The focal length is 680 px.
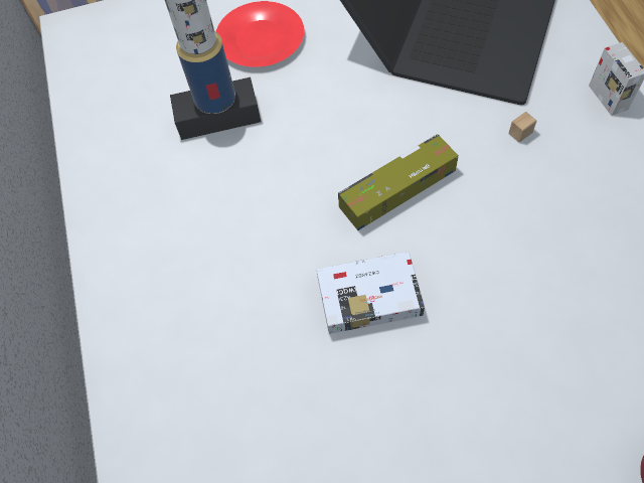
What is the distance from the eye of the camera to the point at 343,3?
103.2 cm

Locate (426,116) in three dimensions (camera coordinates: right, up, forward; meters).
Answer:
(0.168, 0.201, 1.088)

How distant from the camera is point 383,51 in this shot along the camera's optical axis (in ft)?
3.618

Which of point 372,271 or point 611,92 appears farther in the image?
point 611,92

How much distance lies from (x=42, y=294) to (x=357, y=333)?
0.426m

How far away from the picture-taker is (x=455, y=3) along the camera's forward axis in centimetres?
118.6

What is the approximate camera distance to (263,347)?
3.014 ft

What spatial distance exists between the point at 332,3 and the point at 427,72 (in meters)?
0.241

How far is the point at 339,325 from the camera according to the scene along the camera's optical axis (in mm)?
901

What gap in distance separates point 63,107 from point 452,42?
664 millimetres

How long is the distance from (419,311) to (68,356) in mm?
486

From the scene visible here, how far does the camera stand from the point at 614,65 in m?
1.015

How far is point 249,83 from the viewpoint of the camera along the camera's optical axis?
1084mm

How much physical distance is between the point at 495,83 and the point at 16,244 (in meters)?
0.756

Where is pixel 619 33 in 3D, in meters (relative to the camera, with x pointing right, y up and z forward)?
(0.536, 0.375, 1.220)

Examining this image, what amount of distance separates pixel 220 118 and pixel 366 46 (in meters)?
0.292

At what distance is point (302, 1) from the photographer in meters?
1.229

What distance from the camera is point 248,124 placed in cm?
109.9

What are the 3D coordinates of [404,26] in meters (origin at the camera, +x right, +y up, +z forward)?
(0.139, 0.364, 1.149)
